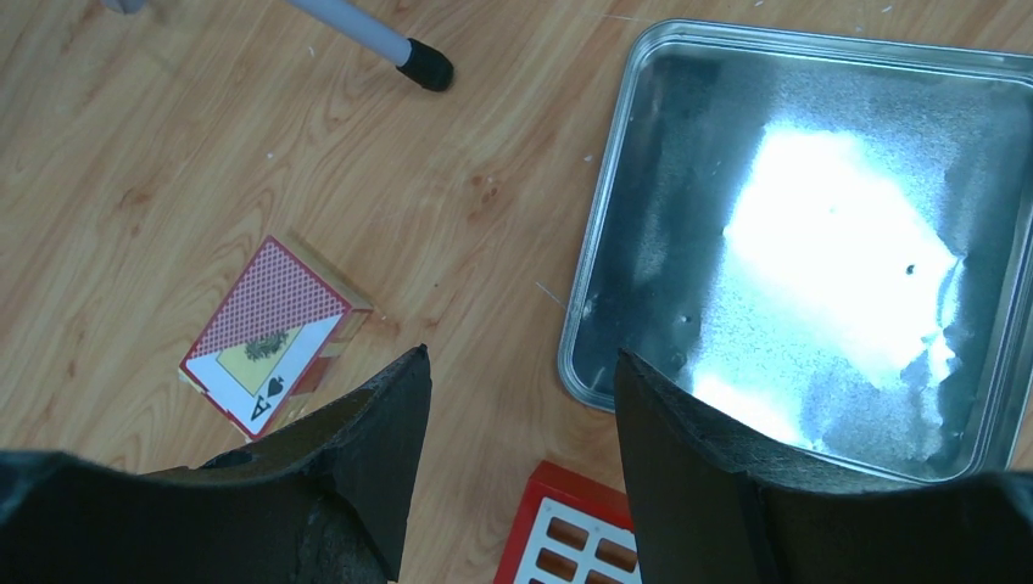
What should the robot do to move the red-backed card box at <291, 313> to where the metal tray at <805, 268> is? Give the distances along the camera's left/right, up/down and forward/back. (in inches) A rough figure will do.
10 inches to the right / 1 inch up / 1 inch back.
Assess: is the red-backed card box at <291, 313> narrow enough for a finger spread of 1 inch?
No.
